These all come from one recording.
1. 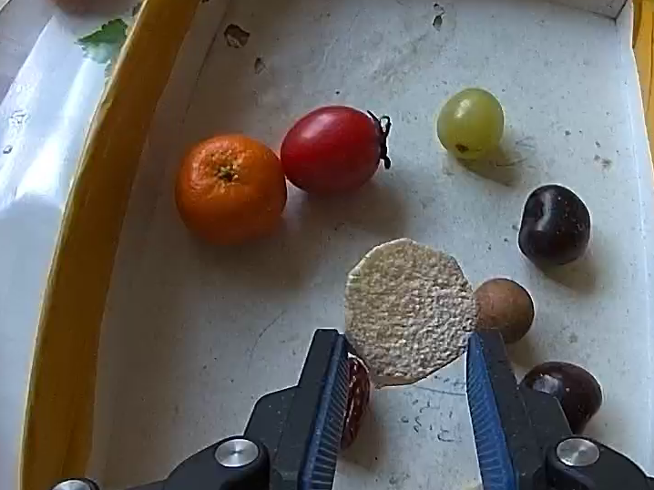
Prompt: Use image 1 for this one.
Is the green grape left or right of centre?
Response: right

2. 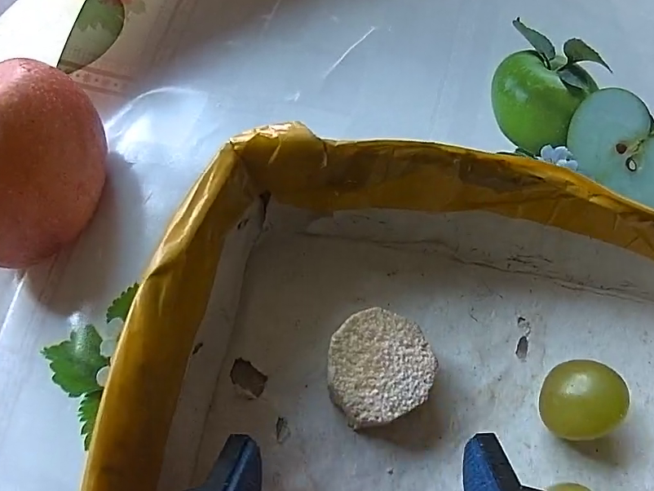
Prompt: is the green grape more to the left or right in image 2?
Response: right

